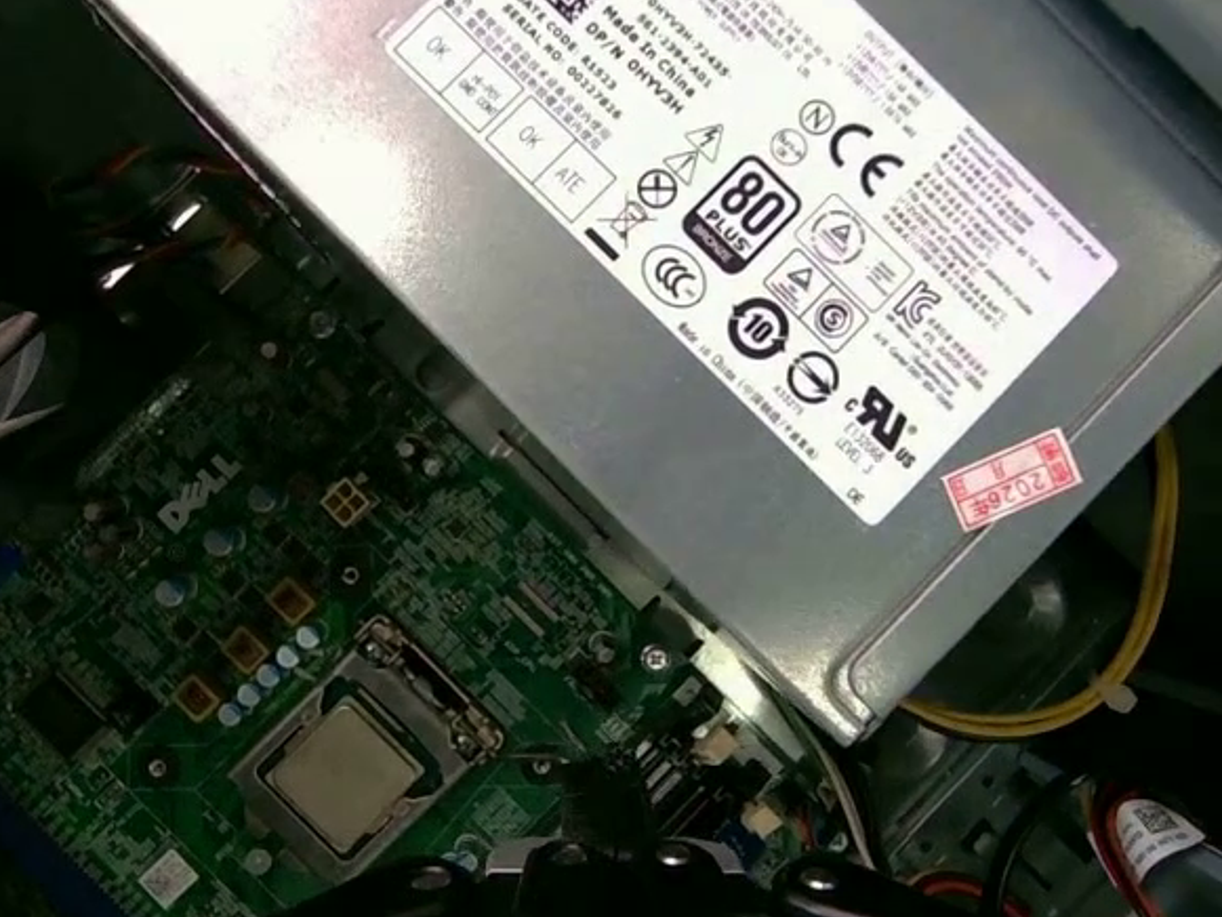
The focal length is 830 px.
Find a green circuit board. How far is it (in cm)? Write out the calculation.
Pixel: (284, 499)
Edge pixels: (95, 880), (497, 467)
Span in pixels = √((497 - 95)² + (880 - 467)²) = 576 px
Actual span ≈ 16.0 cm
Depth = focal length × actual span / span in pixels = 830 × 16.0 / 576 = 23.1 cm
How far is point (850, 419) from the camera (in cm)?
9.4
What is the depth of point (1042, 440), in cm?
9.4
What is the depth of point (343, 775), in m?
0.225
